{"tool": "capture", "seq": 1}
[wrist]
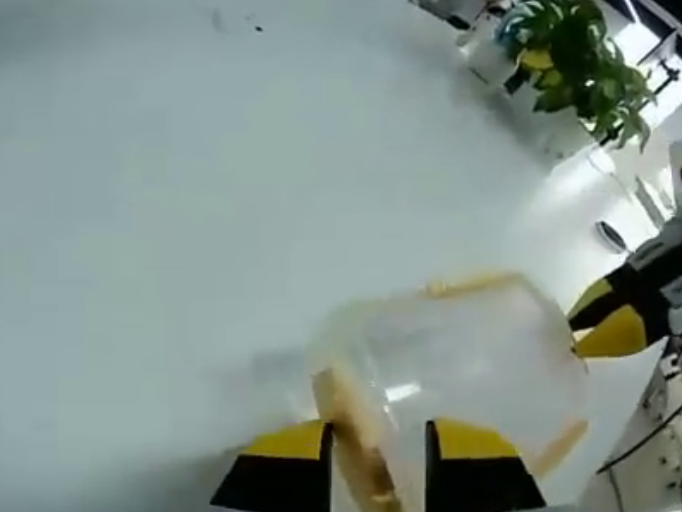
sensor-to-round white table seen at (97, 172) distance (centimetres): 19.4
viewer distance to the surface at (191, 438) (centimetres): 14.8
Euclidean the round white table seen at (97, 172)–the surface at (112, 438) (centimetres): 15.9
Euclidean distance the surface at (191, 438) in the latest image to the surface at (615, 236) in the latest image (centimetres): 83.7
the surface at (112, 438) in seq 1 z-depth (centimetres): 12.9
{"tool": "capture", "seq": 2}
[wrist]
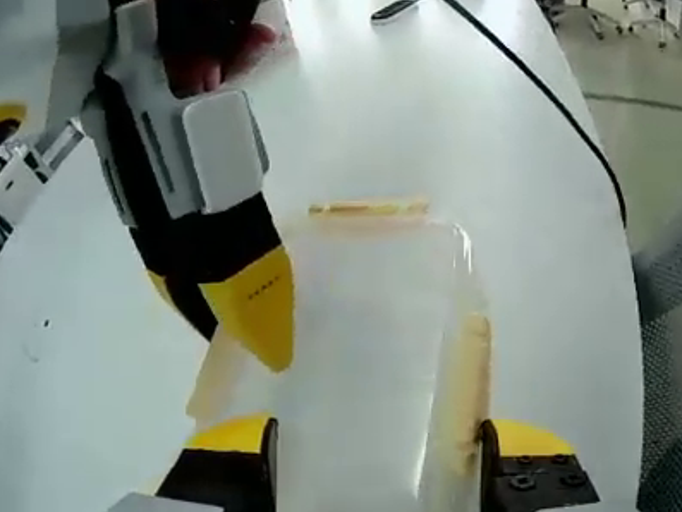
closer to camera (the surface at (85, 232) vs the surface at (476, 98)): surface at (476, 98)
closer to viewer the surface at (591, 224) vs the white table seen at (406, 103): surface at (591, 224)
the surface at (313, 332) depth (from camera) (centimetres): 23.4
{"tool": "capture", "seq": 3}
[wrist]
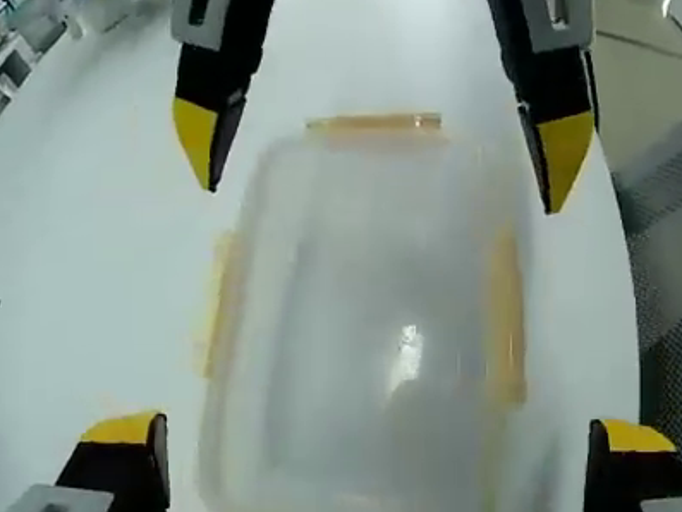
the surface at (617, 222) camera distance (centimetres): 18.7
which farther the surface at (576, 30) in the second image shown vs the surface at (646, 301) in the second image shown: surface at (576, 30) in the second image shown
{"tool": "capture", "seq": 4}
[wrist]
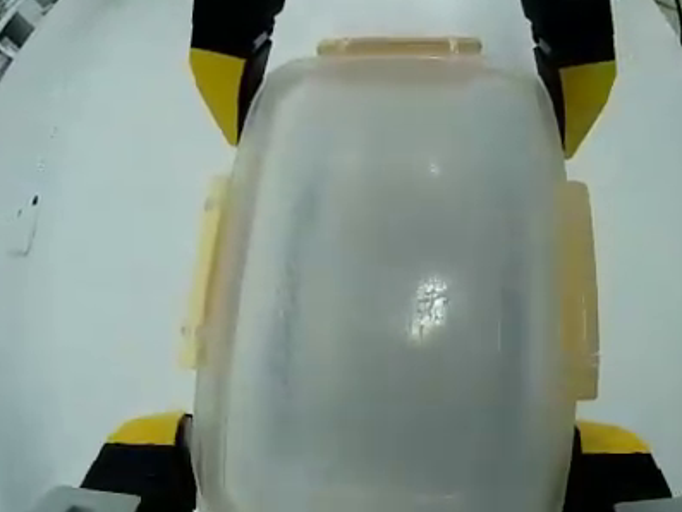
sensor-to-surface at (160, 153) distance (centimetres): 23.1
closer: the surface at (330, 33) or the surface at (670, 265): surface at (670, 265)
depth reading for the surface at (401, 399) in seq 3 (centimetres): 17.7
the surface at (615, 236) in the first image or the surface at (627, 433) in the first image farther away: surface at (627, 433) in the first image
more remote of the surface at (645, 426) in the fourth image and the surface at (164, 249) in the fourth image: surface at (164, 249) in the fourth image
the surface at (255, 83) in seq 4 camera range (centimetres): 11.3
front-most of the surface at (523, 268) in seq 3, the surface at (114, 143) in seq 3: surface at (523, 268) in seq 3
